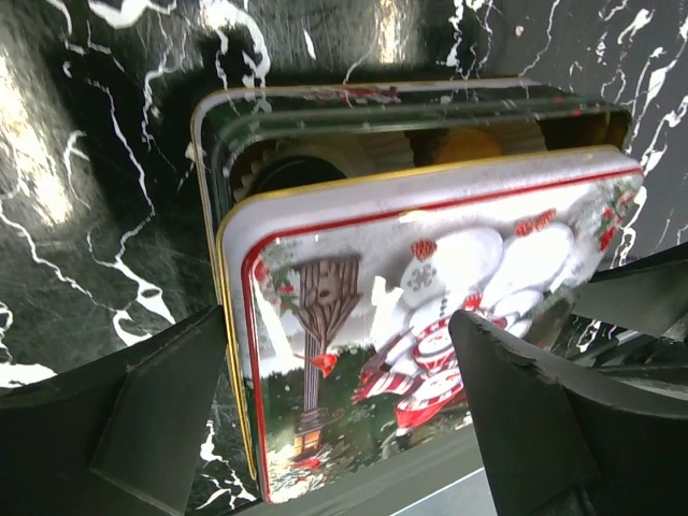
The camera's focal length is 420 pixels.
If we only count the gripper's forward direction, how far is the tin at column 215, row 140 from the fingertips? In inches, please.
Around 0.9 in.
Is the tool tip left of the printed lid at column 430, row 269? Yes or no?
Yes.
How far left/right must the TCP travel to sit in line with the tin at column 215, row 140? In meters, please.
Left by 0.036 m.
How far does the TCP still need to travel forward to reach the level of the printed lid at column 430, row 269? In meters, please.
Around 0.009 m.
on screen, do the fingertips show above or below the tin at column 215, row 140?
Below.
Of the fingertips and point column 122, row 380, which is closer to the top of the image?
The fingertips.
